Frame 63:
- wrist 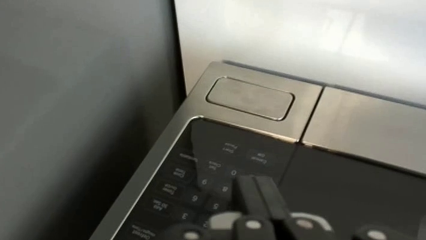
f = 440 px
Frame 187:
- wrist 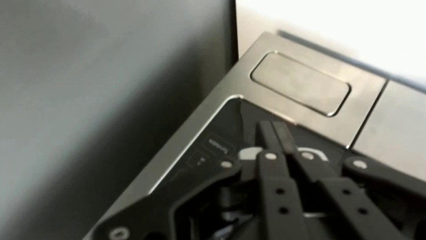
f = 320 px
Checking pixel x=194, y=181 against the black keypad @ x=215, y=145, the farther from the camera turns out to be the black keypad @ x=215, y=145.
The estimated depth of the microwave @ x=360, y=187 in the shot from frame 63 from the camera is 30.0 centimetres.
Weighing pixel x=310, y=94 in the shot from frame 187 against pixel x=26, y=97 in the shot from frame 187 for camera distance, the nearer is pixel x=26, y=97 in the shot from frame 187.
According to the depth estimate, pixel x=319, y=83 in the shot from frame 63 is 37.8 centimetres from the camera.
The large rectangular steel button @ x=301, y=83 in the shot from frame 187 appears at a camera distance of 21.9 centimetres.
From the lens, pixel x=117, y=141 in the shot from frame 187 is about 27.7 centimetres away.
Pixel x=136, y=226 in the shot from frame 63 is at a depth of 28.2 centimetres.
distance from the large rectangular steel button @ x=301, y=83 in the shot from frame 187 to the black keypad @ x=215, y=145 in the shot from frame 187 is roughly 7.4 centimetres
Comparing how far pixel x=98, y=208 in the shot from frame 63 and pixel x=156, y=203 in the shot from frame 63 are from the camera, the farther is pixel x=98, y=208 in the shot from frame 63.
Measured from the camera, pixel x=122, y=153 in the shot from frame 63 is 41.7 centimetres away.
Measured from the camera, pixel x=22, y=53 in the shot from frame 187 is 16.9 centimetres away.
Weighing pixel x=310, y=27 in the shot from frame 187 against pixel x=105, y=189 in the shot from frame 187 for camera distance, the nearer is pixel x=310, y=27 in the shot from frame 187.
